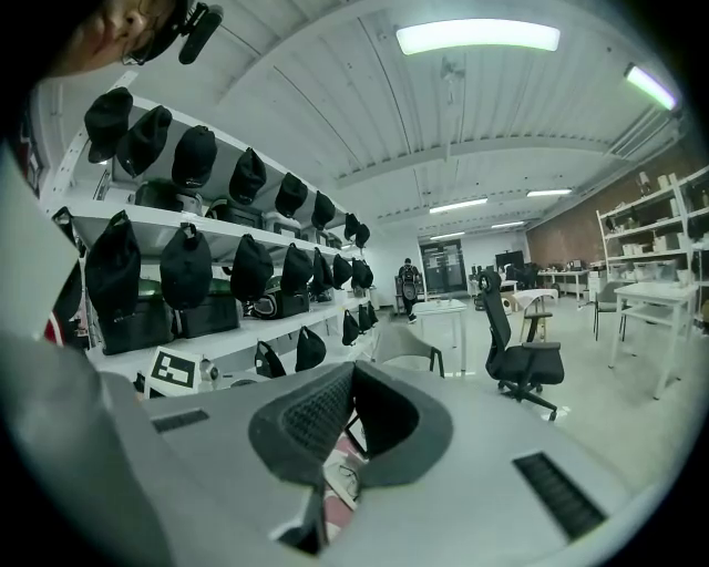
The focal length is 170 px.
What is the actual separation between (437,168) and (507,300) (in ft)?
10.732

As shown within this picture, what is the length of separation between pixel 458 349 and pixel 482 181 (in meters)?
3.154

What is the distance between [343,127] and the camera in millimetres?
1458

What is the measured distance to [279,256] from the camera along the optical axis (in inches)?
40.27

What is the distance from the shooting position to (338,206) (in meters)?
1.331

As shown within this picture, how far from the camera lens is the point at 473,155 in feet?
5.413

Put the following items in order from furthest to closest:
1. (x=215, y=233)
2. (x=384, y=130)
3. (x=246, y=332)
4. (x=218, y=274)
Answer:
(x=384, y=130) → (x=218, y=274) → (x=246, y=332) → (x=215, y=233)

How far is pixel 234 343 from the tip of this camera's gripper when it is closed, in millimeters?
575

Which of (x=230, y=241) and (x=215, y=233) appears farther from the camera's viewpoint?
(x=230, y=241)

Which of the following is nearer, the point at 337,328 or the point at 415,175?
the point at 337,328

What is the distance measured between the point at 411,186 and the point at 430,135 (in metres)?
1.224

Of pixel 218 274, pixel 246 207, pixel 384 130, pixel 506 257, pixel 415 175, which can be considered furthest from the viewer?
pixel 506 257

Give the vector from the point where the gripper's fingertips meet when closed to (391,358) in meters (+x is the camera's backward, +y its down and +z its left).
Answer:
(-1.142, 0.563, -0.308)

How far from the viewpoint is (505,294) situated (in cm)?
315.1

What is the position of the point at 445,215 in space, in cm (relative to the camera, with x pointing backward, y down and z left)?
(-395.3, -175.9, -244.7)

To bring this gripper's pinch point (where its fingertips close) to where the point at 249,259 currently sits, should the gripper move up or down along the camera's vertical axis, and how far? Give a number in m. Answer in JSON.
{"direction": "up", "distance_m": 0.126}

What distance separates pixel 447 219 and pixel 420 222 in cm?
76.8

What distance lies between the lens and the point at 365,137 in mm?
1634

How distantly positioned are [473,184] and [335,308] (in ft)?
11.928

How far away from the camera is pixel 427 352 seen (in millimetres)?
1169

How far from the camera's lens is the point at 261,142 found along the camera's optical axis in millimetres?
1413

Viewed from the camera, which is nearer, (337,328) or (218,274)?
(218,274)

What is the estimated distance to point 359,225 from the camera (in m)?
1.443

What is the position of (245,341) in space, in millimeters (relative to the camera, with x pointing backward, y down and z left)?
(-522, 218, 391)

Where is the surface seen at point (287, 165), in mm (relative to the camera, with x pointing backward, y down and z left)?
(-1915, -1575, 903)

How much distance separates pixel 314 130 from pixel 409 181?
1.850m

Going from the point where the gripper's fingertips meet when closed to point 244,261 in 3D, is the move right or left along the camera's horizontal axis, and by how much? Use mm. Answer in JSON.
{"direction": "left", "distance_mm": 362}
